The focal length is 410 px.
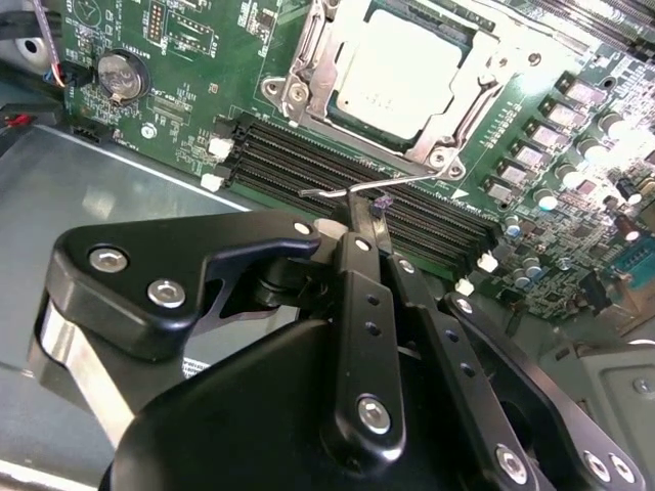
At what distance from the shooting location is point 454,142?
0.179 meters

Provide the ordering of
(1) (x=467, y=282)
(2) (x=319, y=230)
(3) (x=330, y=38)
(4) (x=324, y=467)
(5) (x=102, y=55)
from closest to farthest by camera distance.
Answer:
(4) (x=324, y=467)
(2) (x=319, y=230)
(3) (x=330, y=38)
(5) (x=102, y=55)
(1) (x=467, y=282)

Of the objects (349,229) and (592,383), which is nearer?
(349,229)

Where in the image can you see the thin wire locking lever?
(410,179)

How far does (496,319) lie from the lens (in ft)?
0.768

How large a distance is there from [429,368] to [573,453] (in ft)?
0.105

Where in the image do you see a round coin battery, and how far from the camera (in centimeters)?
(121, 75), 18.2 centimeters

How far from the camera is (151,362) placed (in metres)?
0.070

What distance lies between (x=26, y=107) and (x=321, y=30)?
0.146 metres

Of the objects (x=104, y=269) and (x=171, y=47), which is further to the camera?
(x=171, y=47)

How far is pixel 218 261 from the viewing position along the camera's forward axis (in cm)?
8.8

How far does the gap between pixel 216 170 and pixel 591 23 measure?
16.5 cm

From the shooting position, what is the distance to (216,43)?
0.173 meters

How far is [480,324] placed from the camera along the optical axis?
0.365ft

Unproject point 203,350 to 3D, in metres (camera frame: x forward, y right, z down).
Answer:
(0.155, -0.047, 0.041)

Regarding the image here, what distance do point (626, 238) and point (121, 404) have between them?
218 mm

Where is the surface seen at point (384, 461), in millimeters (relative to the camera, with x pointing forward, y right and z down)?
(59, 9, 32)

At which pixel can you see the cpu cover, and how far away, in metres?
[309,73], 0.170 metres

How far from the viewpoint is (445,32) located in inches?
6.03

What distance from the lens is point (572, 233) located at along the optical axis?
20.6 cm
